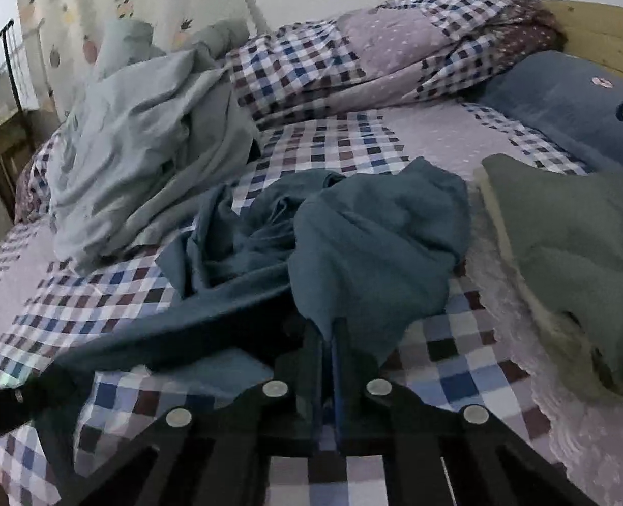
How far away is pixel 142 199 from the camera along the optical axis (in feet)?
1.338

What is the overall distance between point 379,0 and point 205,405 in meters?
1.280

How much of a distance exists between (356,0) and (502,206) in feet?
3.460

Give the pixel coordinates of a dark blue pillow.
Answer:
(610, 122)

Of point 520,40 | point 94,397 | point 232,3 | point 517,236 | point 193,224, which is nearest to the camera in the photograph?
point 94,397

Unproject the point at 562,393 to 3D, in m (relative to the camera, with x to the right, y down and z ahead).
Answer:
(0.178, 0.104, 0.154)

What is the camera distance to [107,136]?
39.6 centimetres

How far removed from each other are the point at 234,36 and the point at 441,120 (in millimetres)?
617

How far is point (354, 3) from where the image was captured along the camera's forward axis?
877 mm

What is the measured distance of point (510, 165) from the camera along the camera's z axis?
11.92 inches

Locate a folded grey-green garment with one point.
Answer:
(600,259)

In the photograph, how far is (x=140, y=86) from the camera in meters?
0.448

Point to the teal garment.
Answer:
(372, 239)

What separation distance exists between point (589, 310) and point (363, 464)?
17.5 cm

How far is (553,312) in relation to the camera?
19.2 cm

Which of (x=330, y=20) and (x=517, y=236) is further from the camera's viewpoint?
(x=330, y=20)

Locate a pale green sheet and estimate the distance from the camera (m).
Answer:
(143,167), 0.385 m

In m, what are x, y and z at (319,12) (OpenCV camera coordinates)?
(0.019, -0.884, 0.905)

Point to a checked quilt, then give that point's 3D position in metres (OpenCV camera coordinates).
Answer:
(382,45), at (0.164, -0.495, 0.616)

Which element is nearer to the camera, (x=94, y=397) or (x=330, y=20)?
(x=94, y=397)

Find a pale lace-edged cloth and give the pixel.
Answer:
(585, 427)

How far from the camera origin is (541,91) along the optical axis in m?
0.515

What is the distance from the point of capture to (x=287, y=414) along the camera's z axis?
0.245 ft
